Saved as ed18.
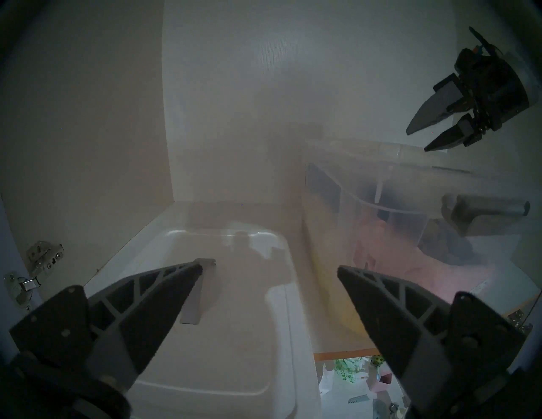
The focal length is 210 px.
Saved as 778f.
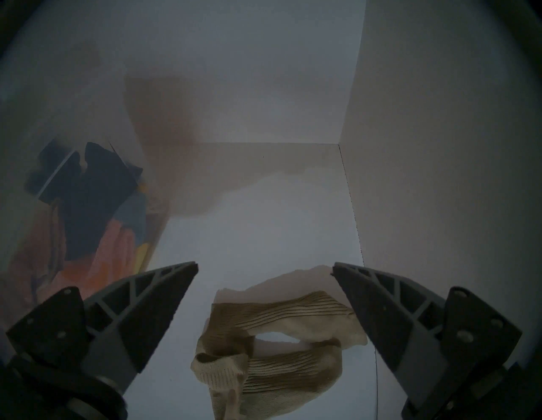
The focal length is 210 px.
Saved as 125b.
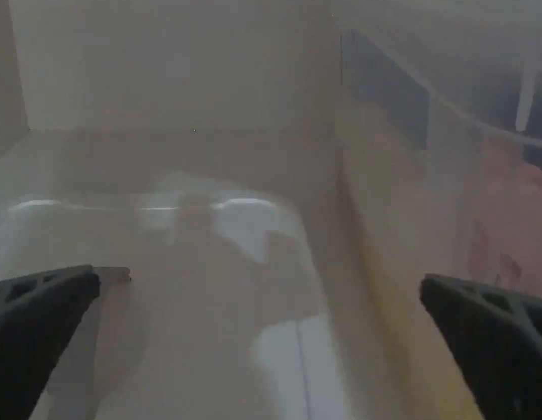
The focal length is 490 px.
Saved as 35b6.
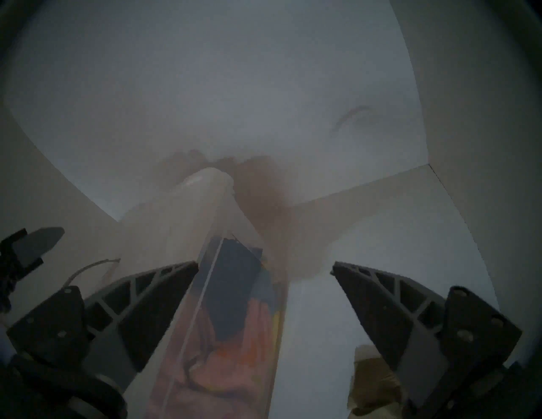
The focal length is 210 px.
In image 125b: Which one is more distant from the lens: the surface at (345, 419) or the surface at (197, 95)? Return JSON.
{"estimate": "surface at (197, 95)"}
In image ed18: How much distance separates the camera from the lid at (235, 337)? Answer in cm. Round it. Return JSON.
{"estimate_cm": 24}
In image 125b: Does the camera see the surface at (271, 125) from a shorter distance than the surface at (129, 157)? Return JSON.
{"estimate": false}
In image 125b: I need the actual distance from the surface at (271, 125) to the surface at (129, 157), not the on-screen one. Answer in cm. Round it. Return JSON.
{"estimate_cm": 21}
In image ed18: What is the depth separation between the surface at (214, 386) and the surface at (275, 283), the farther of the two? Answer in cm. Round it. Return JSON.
{"estimate_cm": 15}
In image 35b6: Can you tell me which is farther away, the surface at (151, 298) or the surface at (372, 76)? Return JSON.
{"estimate": "surface at (372, 76)"}
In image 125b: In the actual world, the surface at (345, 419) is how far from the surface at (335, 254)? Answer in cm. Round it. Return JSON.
{"estimate_cm": 16}
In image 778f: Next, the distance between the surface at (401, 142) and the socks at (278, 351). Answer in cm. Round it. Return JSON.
{"estimate_cm": 27}
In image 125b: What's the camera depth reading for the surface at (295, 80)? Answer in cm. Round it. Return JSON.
{"estimate_cm": 66}
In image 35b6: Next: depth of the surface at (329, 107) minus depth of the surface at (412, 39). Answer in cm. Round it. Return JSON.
{"estimate_cm": 13}
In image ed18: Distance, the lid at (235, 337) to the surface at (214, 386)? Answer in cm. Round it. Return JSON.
{"estimate_cm": 6}
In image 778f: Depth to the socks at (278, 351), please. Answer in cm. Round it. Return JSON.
{"estimate_cm": 22}
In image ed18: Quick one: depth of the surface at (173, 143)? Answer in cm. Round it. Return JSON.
{"estimate_cm": 61}
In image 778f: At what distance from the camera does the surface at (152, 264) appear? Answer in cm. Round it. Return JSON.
{"estimate_cm": 29}
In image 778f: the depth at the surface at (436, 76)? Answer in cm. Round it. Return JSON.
{"estimate_cm": 13}
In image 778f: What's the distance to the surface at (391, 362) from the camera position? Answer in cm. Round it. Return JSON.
{"estimate_cm": 6}
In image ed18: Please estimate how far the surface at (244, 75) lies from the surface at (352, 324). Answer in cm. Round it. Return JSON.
{"estimate_cm": 63}
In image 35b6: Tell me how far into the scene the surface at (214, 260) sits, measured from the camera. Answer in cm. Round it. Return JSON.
{"estimate_cm": 24}
